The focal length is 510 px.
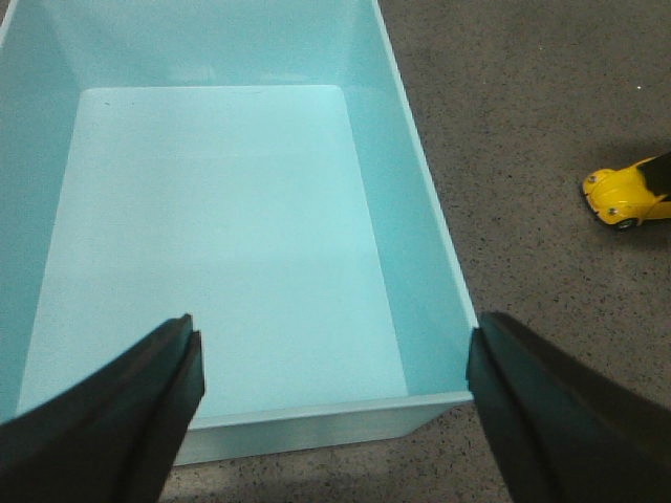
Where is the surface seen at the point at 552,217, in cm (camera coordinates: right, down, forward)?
(16.4, -0.8, 39.4)

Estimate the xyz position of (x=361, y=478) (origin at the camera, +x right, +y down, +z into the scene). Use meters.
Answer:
(0.013, 0.134, 0.278)

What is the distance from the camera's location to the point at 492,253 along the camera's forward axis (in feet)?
1.215

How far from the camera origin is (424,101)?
45.4 cm

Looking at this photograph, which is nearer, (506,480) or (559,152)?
(506,480)

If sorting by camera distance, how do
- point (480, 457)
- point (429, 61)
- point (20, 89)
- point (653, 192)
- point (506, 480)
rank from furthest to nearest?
point (429, 61), point (653, 192), point (20, 89), point (480, 457), point (506, 480)

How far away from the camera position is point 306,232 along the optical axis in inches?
14.27

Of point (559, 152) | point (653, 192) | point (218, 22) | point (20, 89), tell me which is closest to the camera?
point (20, 89)

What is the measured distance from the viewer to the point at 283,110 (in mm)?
426

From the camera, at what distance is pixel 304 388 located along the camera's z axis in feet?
0.987

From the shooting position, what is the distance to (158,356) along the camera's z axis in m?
0.093

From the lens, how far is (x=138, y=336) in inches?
12.12

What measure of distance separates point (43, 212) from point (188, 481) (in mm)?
192

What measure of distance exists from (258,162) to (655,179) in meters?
0.282

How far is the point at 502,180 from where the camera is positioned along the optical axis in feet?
1.346

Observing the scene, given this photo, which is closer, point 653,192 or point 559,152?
point 653,192

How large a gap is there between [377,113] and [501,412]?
26.7 cm

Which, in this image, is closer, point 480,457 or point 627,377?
point 480,457

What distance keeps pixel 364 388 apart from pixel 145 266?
160 mm

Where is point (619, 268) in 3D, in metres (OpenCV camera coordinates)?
(0.204, 0.029, 0.373)

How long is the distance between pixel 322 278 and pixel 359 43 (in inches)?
6.88

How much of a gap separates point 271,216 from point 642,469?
1.045 feet

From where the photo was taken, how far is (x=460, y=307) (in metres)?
0.222
